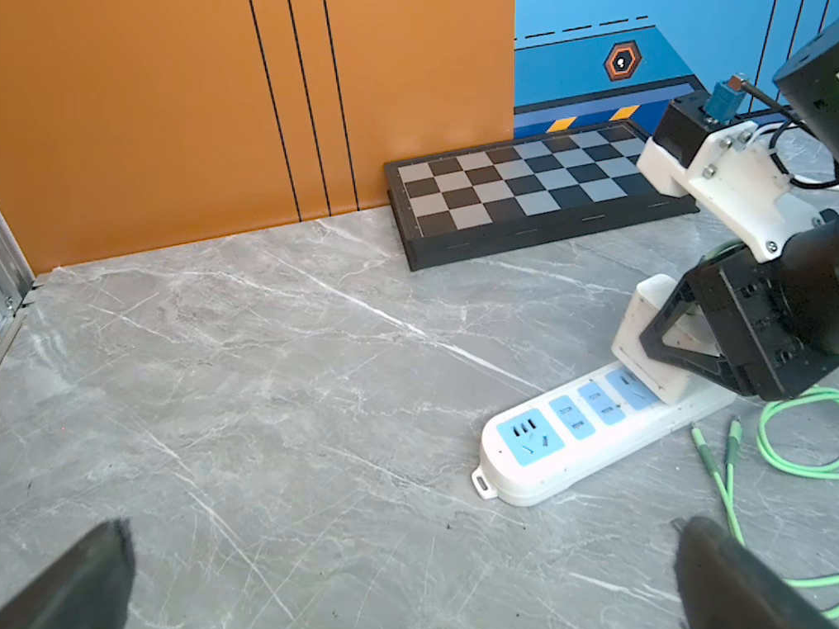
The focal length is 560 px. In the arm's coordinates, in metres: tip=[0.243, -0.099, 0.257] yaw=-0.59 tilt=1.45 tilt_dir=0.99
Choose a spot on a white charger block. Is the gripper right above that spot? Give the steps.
White charger block: at (632, 331)
Where the gripper would land: below the picture
Gap right in the picture ≈ 0.138 m
Gap up in the picture ≈ 0.225 m
Picture right, in the arm's axes = (cos(yaw), sin(yaw)) = (cos(-0.59), sin(-0.59)) = (0.831, -0.556)
Picture up, in the arm's axes = (-sin(yaw), cos(yaw)) = (0.556, 0.831)
Move = gap right × picture right + gap up × picture up = 0.138 × (0.831, -0.556) + 0.225 × (0.556, 0.831) = (0.240, 0.110) m
Target = tip + move = (0.243, -0.099) + (0.240, 0.110) = (0.483, 0.011) m
Length of the move = √(0.240² + 0.110²) = 0.264 m
Lined up (within 0.02 m)? 0.264 ≥ 0.02, so no
